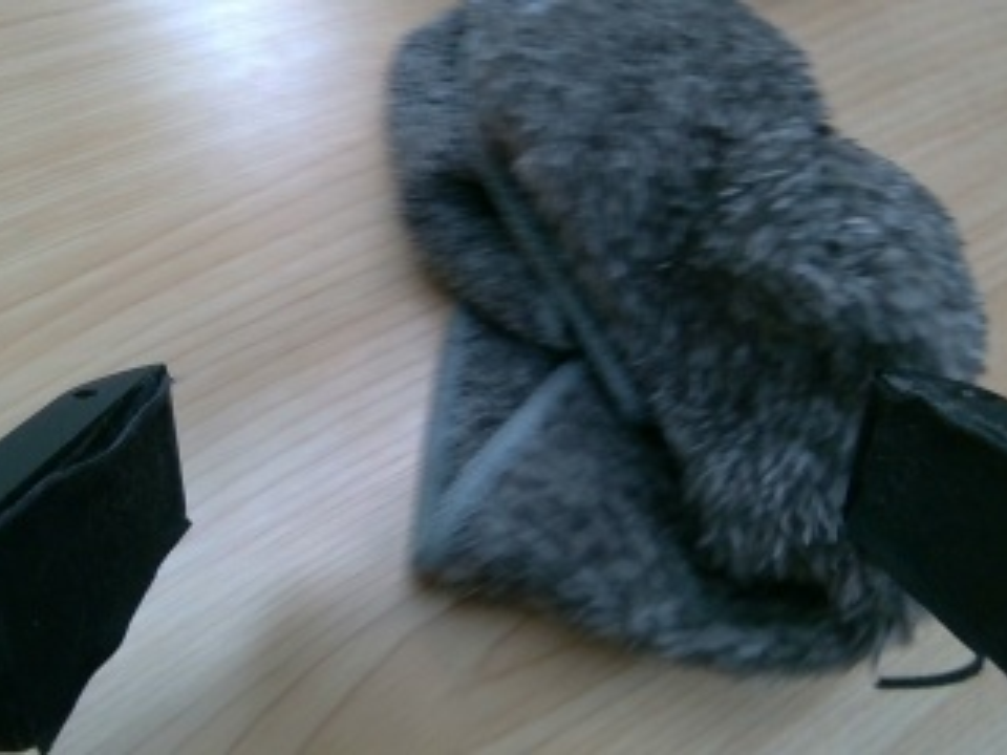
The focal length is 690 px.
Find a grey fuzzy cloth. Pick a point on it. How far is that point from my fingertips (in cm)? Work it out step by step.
Where the fingertips would meet: at (504, 390), depth ~ 11.2 cm
Grey fuzzy cloth: at (700, 262), depth ~ 11.4 cm
Forward = object depth - fingertip depth = 11.4 - 11.2 = 0.2 cm
Right of the fingertips ~ 3.3 cm
Down from the fingertips ~ -2.1 cm
Straight-line distance = sqrt(forward**2 + right**2 + down**2) = sqrt(0.2**2 + 3.3**2 + (-2.1)**2) = 3.9 cm
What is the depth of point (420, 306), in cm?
16.1
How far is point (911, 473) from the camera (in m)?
0.073
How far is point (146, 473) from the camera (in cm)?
8.1
